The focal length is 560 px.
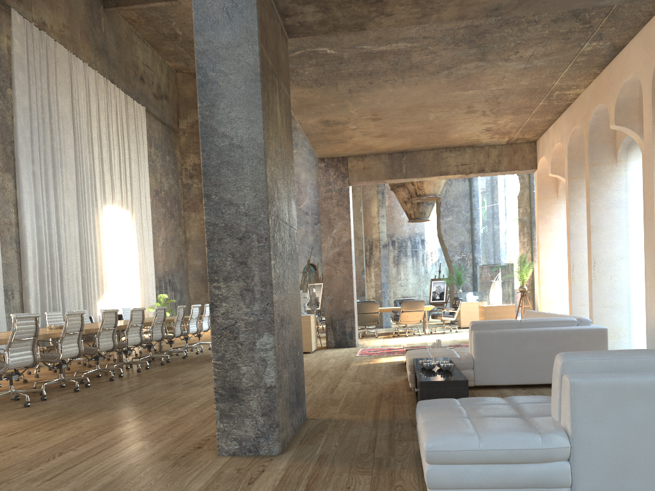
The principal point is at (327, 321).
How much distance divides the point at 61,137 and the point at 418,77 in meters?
12.5

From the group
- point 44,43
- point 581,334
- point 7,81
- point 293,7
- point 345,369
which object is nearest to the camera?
point 293,7

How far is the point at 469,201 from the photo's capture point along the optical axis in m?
17.3

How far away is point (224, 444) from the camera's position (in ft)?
12.6

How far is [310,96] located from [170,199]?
701 inches

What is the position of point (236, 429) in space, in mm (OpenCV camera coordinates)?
(-623, 737, 3840)

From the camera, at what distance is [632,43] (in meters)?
6.48

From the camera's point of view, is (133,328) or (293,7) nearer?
(293,7)

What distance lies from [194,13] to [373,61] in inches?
138

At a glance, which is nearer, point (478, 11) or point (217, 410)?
point (217, 410)

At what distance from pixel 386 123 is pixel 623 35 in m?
3.73

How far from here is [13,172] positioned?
559 inches

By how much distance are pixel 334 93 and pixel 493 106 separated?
2.60m

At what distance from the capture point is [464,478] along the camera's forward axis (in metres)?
2.71

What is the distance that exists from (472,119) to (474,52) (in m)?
2.66

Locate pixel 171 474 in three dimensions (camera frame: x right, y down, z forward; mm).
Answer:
(-965, 950, 3484)

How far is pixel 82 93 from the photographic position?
1726 centimetres

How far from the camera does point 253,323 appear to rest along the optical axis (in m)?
3.79

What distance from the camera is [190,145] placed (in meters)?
25.8

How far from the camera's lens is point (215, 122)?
375cm

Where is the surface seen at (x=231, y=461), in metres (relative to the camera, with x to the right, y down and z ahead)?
(-0.63, 0.93, 3.70)

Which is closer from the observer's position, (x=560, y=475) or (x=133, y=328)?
(x=560, y=475)

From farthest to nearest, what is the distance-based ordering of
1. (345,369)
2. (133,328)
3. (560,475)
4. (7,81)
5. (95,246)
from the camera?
(95,246)
(7,81)
(133,328)
(345,369)
(560,475)
